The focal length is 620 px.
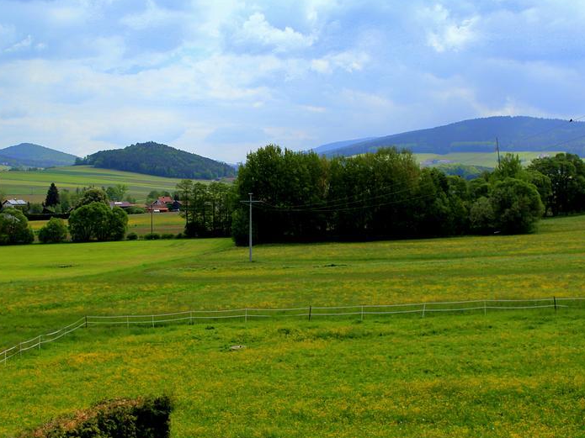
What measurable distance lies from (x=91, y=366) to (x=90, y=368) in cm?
51

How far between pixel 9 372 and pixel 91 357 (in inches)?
176

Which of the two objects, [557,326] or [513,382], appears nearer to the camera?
[513,382]

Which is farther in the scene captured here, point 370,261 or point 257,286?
point 370,261

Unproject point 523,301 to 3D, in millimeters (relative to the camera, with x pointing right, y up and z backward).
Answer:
(15965, -5703, -44007)

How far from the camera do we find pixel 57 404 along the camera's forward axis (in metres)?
27.4

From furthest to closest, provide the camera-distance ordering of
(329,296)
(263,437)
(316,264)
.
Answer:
1. (316,264)
2. (329,296)
3. (263,437)

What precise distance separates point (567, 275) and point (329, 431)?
38717 millimetres

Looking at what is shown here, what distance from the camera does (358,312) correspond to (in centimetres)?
4399

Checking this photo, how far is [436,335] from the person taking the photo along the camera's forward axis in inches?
1489

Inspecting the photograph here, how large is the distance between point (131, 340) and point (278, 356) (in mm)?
11053

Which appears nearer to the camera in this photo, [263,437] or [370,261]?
[263,437]

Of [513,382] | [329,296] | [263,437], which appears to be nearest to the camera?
[263,437]

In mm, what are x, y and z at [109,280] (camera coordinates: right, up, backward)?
(-19830, -6695, -66376)

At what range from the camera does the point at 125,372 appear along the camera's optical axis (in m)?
32.2

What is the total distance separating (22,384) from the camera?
30.9 meters

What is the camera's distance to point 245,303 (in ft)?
160

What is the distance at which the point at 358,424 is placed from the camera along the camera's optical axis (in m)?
24.7

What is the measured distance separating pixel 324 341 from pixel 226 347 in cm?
582

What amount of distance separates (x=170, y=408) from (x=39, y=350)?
22.2m

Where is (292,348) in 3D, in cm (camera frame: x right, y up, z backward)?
(-3, -745, -3584)

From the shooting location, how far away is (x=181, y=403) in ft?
89.5

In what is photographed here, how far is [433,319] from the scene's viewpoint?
41243 millimetres
